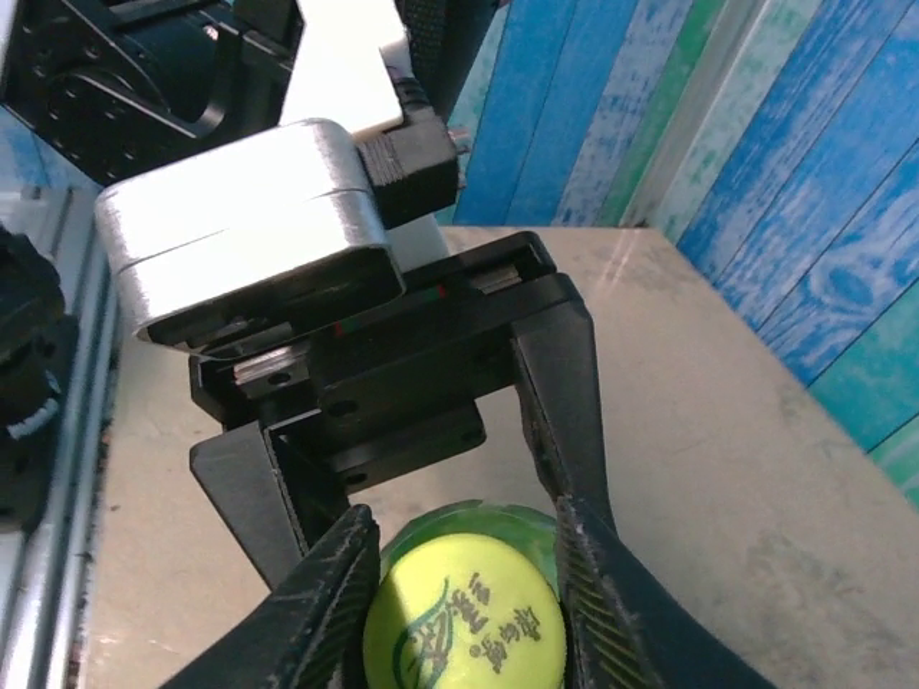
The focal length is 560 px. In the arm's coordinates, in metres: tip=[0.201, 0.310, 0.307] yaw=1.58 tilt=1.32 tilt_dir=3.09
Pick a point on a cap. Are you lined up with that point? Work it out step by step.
Cap: at (463, 622)
Where the gripper would land if lowered vertically: (468, 532)
Offset right in the picture ≈ -0.002 m
Offset up in the picture ≈ -0.017 m
Picture right, in the arm's axes = (cos(yaw), sin(yaw)) = (cos(1.58), sin(1.58)) = (-0.009, 1.000)
Picture up, in the arm's axes = (-sin(yaw), cos(yaw)) = (-1.000, -0.009)
Move = offset right × picture right + offset up × picture up = -0.002 × (-0.009, 1.000) + (-0.017) × (-1.000, -0.009) = (0.017, -0.002) m
Goal = tip + move = (0.201, 0.310) + (0.017, -0.002) = (0.218, 0.308) m
Distance to move = √(0.017² + (-0.002)²) = 0.017 m
Lined up (within 0.02 m)? 0.017 < 0.02, so yes
